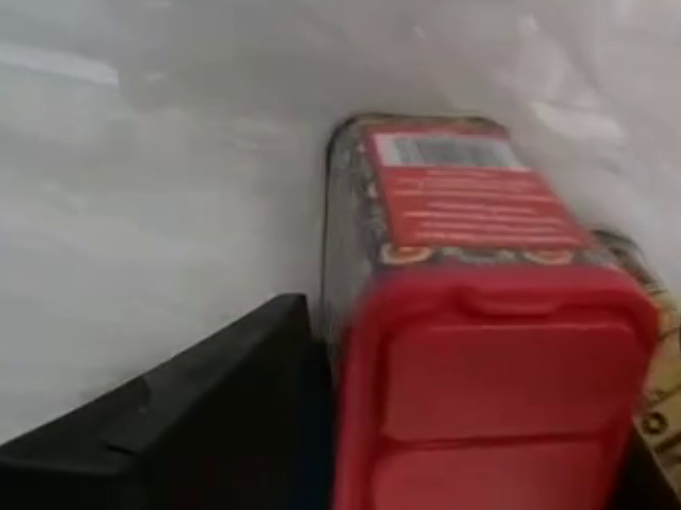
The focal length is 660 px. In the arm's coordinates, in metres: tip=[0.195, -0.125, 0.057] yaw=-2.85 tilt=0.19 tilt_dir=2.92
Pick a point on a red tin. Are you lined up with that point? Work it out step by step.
Red tin: pixel (477, 308)
Where the gripper would land: (502, 321)
Gap right in the image ≈ -0.009 m
Gap up in the image ≈ 0.013 m
Image right, in the arm's axes = (cos(yaw), sin(yaw)) = (cos(-2.85), sin(-2.85)) = (-0.958, -0.287)
Image up, in the arm's axes = (-sin(yaw), cos(yaw)) = (0.287, -0.958)
Move = gap right × image right + gap up × image up = -0.009 × (-0.958, -0.287) + 0.013 × (0.287, -0.958) = (0.012, -0.010) m
Goal = tip + move = (0.195, -0.125) + (0.012, -0.010) = (0.207, -0.135) m
Distance to move = √(0.012² + (-0.010)²) = 0.016 m
Lined up (within 0.02 m)? 0.016 < 0.02, so yes
